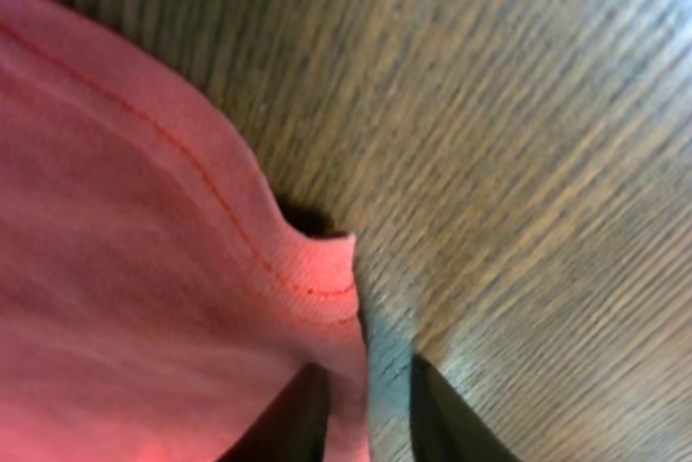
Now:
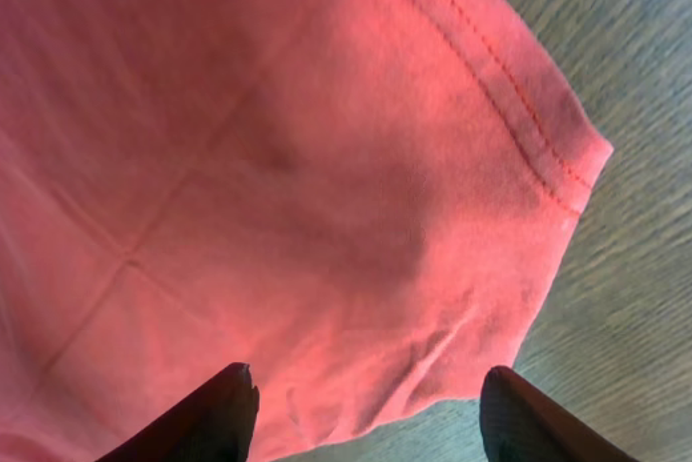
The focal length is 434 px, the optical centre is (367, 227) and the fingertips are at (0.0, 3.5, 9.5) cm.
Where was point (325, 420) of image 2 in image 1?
out of view
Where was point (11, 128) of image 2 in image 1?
out of view
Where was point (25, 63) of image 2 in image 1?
out of view
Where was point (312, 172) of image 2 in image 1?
[24, 308]
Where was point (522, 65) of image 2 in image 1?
[202, 144]
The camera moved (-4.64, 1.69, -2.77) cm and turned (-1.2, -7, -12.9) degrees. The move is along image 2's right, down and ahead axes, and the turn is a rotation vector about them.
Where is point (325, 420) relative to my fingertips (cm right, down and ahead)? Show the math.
In image 1: out of view, so can't triangulate
Depth by eye: about 20.0 cm
Right of the camera = (x - centre x) * depth / focal length = (325 - 367) * 20.0 / 434 = -1.9 cm
Down from the camera = (y - centre y) * depth / focal length = (420 - 227) * 20.0 / 434 = 8.9 cm
From the fingertips = (right, down, depth) - fingertips = (-1.9, 8.9, 20.0) - (0.0, 3.5, 9.5) = (-1.9, 5.4, 10.5) cm
Between the fingers? no
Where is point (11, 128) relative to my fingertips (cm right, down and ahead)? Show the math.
In image 1: out of view, so can't triangulate
Depth by eye: about 16.8 cm
Right of the camera: about -14.0 cm
Down from the camera: about -3.9 cm
From the fingertips = (right, down, depth) - fingertips = (-14.0, -3.9, 16.8) - (0.0, 3.5, 9.5) = (-14.0, -7.4, 7.3) cm
Between the fingers? no
